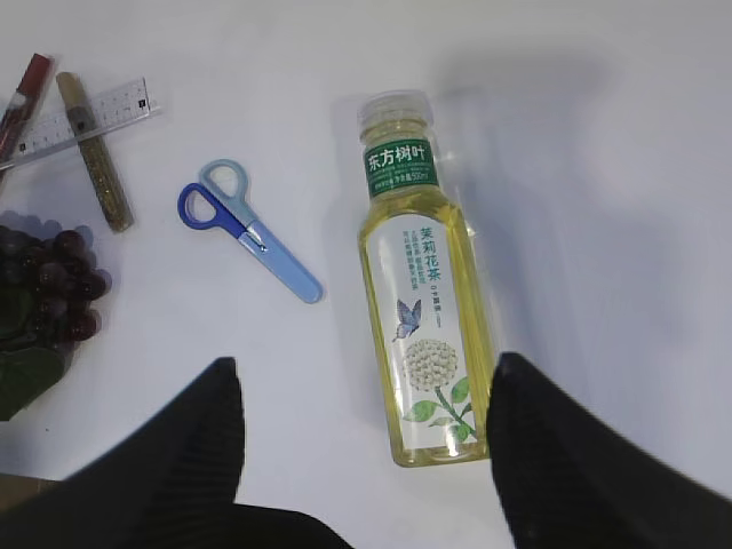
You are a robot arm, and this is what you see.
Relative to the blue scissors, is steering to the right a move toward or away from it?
Away from.
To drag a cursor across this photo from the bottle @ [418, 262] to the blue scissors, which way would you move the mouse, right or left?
Left.
